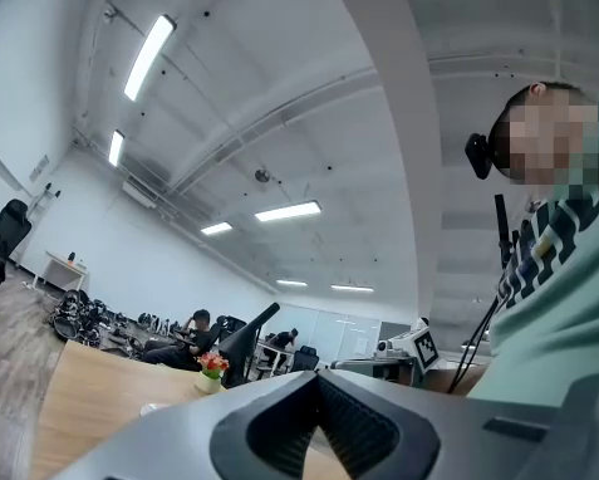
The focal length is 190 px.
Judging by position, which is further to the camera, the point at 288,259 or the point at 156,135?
the point at 288,259

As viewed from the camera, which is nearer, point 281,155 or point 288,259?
point 281,155

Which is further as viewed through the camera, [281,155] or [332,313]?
[332,313]

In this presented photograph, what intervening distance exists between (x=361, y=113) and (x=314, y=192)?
1722 millimetres

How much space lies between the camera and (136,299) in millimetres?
3930

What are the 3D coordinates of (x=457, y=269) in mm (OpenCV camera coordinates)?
(3905, 583, 3785)

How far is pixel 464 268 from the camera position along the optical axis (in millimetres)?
3641

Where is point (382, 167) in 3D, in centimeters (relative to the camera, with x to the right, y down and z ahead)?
(121.8, -112.1, 269.2)

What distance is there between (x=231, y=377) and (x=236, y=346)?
4.748ft

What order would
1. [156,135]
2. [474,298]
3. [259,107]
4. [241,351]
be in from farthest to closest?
[474,298] > [156,135] > [259,107] > [241,351]

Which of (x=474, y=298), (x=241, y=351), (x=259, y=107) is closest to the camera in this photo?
(x=241, y=351)

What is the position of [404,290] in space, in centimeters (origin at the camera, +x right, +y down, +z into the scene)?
(325.4, 148.6, 518.0)

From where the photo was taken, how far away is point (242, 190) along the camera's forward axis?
13.801 feet

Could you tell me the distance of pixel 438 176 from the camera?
941 mm

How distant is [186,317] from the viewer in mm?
4810

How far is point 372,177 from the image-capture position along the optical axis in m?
2.92

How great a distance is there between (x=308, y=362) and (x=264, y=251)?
4403mm

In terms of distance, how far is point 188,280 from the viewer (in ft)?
16.89

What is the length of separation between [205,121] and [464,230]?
15.727 feet

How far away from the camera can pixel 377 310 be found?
5274 millimetres

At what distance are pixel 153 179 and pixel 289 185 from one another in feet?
11.35

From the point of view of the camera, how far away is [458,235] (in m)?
3.04

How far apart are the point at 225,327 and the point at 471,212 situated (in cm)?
411.9
